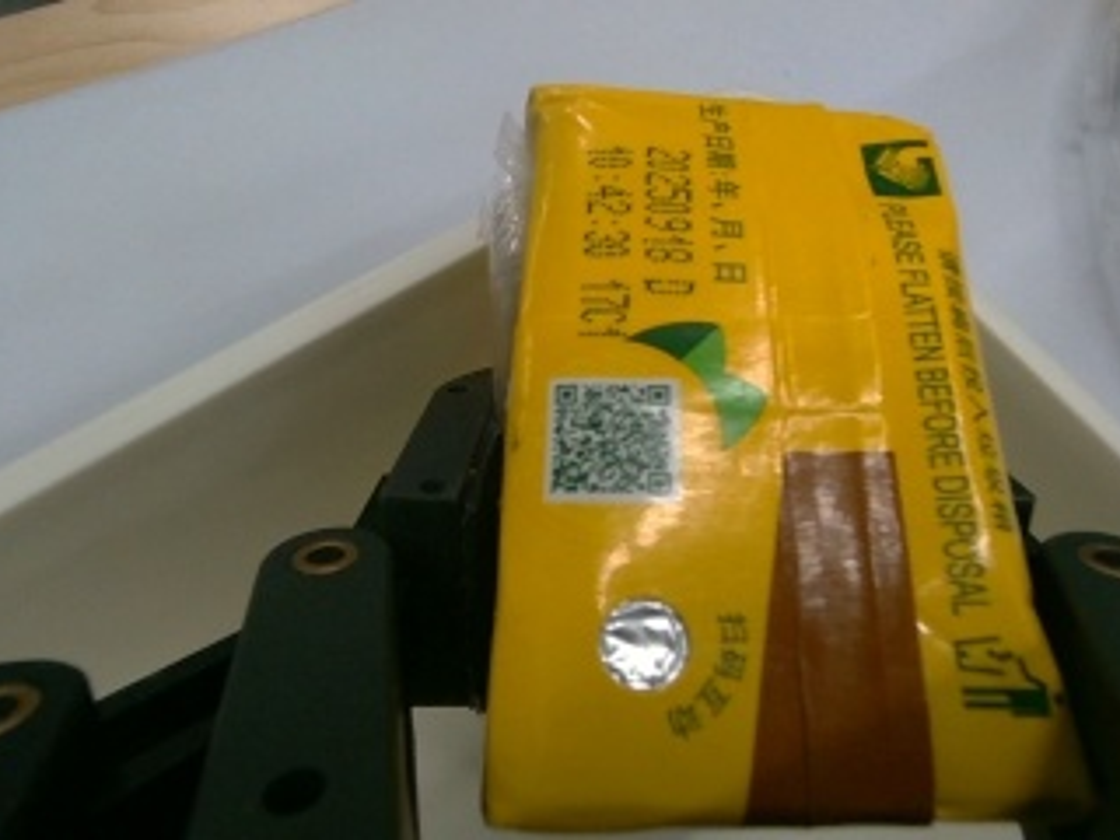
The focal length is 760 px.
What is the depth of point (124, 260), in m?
0.186
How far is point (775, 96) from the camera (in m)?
0.232
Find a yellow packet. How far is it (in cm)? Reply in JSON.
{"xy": [775, 663], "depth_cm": 6.4}
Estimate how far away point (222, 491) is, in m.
0.100
